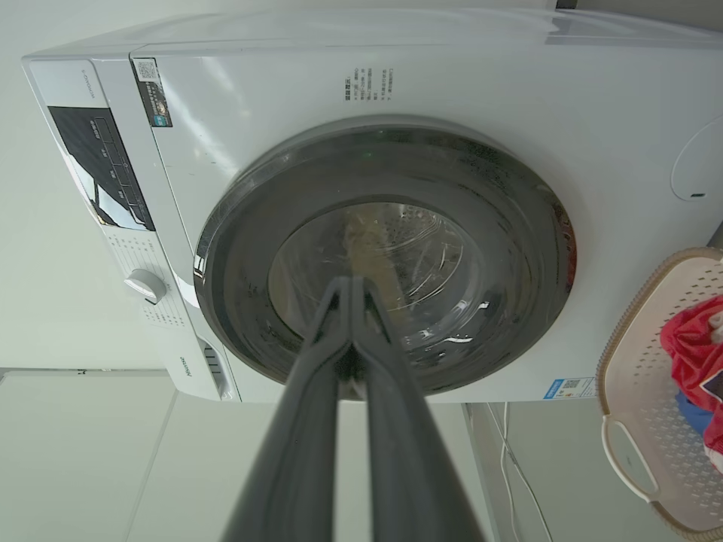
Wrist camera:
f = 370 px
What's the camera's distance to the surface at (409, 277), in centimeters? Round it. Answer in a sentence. From where the picture was taken, the surface at (409, 277) is about 57 cm away.
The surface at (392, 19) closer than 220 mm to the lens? No.
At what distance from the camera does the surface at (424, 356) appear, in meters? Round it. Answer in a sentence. The surface at (424, 356) has a depth from the camera of 0.62 m.
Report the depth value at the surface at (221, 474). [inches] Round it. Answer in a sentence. Along the camera's viewing axis, the surface at (221, 474) is 46 in out.
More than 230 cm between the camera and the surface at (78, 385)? No.
